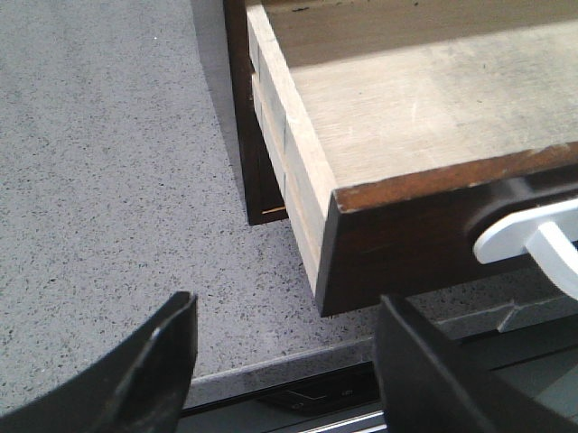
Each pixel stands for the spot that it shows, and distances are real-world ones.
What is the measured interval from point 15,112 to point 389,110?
385 mm

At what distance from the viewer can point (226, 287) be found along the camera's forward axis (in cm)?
32.6

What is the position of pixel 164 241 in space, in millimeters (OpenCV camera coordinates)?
(-98, 34, 352)

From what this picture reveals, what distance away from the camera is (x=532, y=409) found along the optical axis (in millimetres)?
68

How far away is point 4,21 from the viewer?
1.882 feet

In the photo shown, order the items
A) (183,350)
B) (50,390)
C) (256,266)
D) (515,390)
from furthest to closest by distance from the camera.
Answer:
(256,266) → (50,390) → (183,350) → (515,390)

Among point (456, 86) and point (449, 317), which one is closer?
point (456, 86)

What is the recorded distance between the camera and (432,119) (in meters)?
0.27

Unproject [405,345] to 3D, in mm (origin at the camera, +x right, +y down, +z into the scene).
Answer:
(24, 31, 93)

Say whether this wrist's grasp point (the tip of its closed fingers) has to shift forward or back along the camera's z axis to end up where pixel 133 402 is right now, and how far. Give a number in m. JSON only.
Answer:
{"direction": "back", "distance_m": 0.047}

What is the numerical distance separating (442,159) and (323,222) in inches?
4.73

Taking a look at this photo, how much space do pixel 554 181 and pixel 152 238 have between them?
0.938ft

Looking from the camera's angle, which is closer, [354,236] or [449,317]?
[354,236]

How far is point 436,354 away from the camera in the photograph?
8.4cm

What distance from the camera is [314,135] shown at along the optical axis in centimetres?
17.8

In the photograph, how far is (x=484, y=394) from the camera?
0.07 meters

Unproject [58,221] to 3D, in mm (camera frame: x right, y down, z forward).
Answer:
(-187, 19, 364)

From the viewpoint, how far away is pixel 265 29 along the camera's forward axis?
0.742 ft

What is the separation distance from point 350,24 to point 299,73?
0.07m

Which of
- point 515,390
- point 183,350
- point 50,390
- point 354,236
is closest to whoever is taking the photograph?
point 515,390

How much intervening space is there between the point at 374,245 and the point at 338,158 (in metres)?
0.10

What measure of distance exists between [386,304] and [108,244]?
293 mm

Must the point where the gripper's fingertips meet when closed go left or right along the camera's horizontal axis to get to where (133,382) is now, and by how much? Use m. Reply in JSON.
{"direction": "left", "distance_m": 0.025}

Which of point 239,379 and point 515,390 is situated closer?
point 515,390

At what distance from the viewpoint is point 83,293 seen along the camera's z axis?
322 mm

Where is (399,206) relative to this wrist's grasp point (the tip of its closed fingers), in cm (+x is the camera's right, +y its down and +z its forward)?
(3.4, -3.1, 2.1)

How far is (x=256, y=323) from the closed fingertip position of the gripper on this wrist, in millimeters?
199
